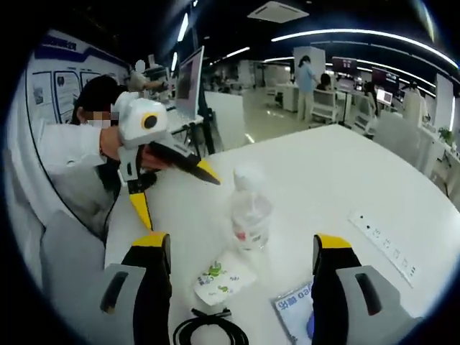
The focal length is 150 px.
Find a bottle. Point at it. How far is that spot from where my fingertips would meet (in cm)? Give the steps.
Where the fingertips would meet: at (251, 229), depth ≈ 12.8 cm
Bottle: at (251, 208), depth ≈ 17.2 cm
Ahead = object depth − fingertip depth = 17.2 − 12.8 = 4.4 cm
Right of the fingertips ≈ 0.4 cm
Down from the fingertips ≈ -0.8 cm
Straight-line distance = √(ahead² + right² + down²) = √(4.4² + 0.4² + (-0.8)²) = 4.5 cm
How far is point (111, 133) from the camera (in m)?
0.189
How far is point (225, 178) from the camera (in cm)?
44.2
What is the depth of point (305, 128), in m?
2.883
